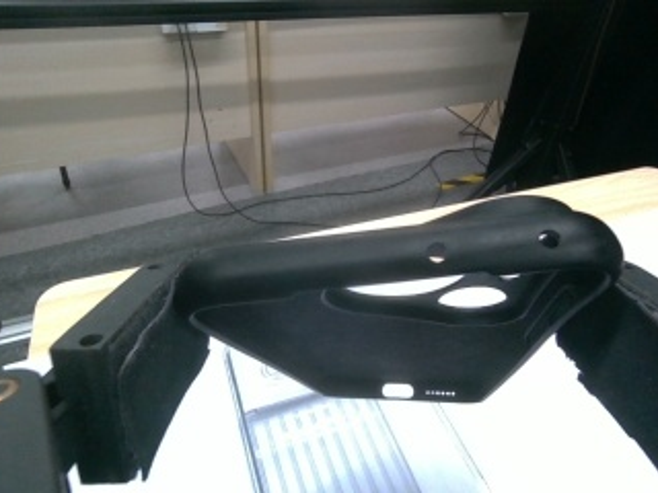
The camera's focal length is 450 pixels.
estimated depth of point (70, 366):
6.5 cm
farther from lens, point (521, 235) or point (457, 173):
point (457, 173)
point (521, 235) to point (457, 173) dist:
196.9 cm
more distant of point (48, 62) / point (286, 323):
point (48, 62)
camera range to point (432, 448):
28.7 cm
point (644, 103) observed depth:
119.7 cm
